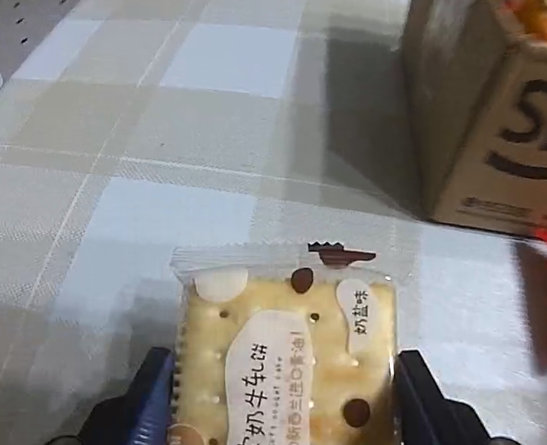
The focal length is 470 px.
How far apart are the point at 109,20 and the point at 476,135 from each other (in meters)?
0.317

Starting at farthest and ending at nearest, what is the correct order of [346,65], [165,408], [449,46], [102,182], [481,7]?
[346,65] > [102,182] > [449,46] > [481,7] > [165,408]

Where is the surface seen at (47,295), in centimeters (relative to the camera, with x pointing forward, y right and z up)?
(19.6, -10.6, -3.3)

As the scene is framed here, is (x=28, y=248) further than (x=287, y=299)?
Yes

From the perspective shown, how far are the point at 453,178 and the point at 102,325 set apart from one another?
164 mm

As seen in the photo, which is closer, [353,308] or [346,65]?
[353,308]

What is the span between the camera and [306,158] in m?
0.252

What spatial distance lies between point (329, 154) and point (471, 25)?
4.30 inches

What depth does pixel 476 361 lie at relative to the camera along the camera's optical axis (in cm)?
17.7

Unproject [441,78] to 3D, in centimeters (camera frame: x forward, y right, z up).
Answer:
(20.6, 8.0, 7.0)

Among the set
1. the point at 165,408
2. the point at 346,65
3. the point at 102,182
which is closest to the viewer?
the point at 165,408

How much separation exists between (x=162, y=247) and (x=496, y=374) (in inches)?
6.34

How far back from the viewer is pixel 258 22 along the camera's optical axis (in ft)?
1.140

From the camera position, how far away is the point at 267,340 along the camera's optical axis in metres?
0.107

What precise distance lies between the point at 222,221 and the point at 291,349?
0.411 ft

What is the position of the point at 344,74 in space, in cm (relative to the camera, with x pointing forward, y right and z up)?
(30.4, 4.8, 10.1)

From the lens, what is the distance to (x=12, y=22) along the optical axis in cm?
138.0

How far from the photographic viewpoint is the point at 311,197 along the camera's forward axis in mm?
234

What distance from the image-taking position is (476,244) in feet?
0.702

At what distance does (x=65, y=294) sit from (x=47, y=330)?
0.019 meters

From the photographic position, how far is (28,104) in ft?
0.919

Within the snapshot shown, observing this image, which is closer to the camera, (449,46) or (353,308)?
(353,308)

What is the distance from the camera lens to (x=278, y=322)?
4.32 inches
